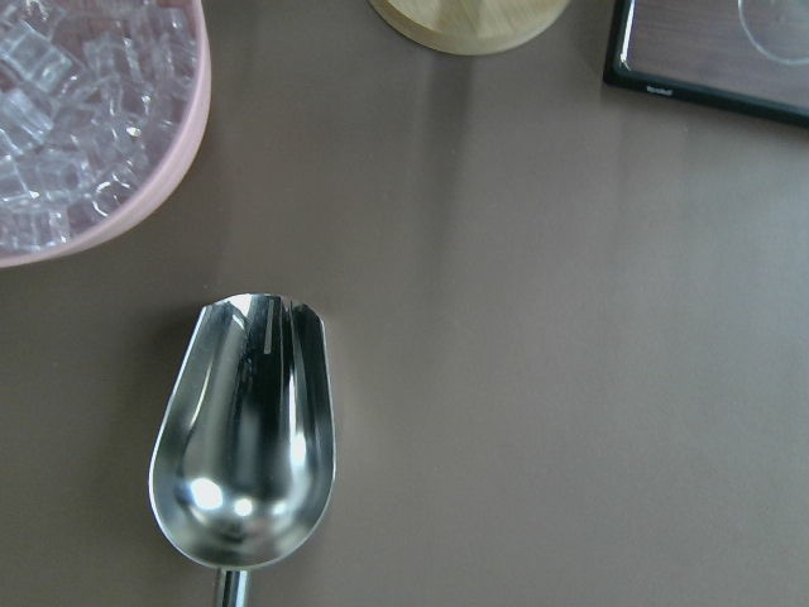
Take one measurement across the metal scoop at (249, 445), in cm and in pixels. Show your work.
True size ≈ 15.0 cm
Opposite edges: (212, 567), (294, 302)
Apparent size = √((294 − 212)² + (567 − 302)²) = 277 px
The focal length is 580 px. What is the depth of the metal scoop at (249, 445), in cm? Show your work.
Distance = focal length × true size ÷ apparent size = 580 × 15.0 ÷ 277 = 31.4 cm
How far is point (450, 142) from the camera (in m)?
0.372
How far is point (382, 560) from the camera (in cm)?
36.0
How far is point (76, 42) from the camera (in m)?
0.311
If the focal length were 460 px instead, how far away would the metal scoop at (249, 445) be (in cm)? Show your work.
Distance = focal length × true size ÷ apparent size = 460 × 15.0 ÷ 277 = 24.9 cm
